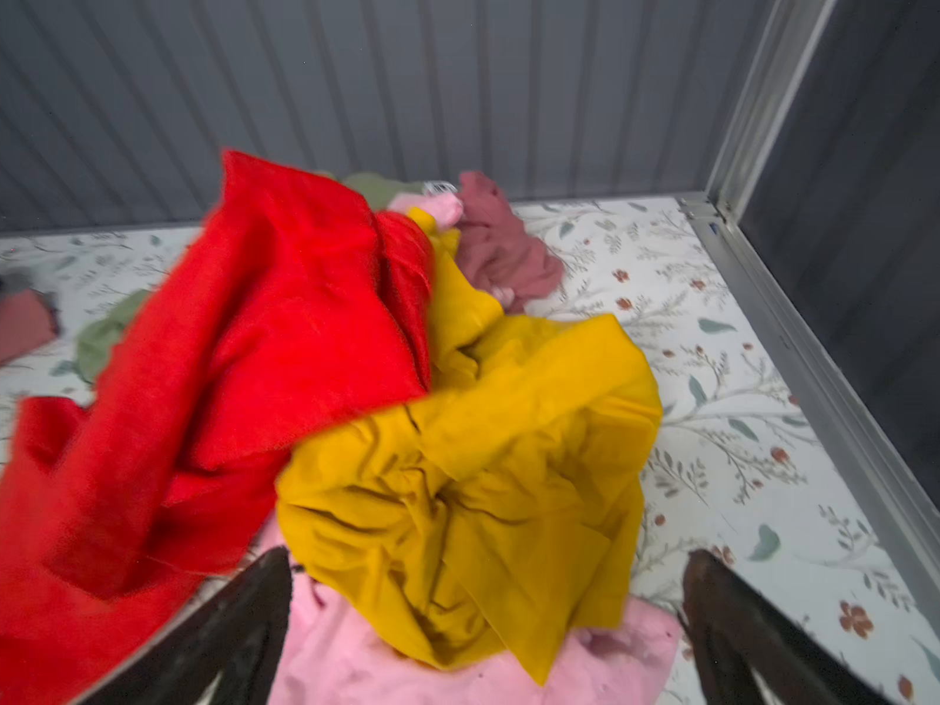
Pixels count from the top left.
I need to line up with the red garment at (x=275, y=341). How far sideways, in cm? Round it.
left by 10 centimetres
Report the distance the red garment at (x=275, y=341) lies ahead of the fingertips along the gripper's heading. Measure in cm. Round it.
12 centimetres
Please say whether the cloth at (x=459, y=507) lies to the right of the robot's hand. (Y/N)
N
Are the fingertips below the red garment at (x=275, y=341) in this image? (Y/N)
Y
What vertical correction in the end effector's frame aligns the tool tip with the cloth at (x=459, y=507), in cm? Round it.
down by 11 centimetres
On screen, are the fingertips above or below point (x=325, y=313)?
below
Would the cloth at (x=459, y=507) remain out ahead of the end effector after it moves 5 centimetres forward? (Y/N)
Y
